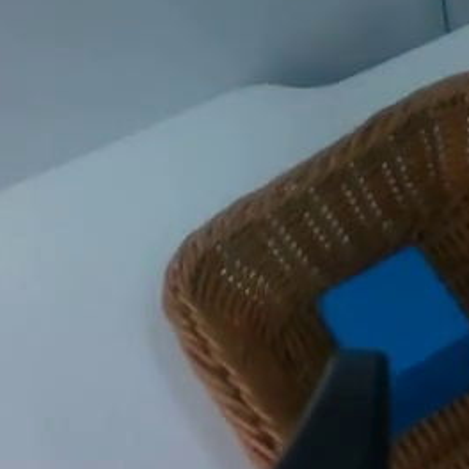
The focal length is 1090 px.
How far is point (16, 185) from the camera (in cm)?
61.1
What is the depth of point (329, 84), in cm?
66.5
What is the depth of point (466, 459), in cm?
46.2
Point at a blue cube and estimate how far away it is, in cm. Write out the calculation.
Position in the image: (397, 310)
Edge pixels: (366, 272), (447, 403)
Size in pixels = √((447 - 366)² + (403 - 272)²) = 154 px
Actual size ≈ 6.8 cm
Depth = focal length · actual size / size in pixels = 1090 · 6.8 / 154 = 48.1 cm
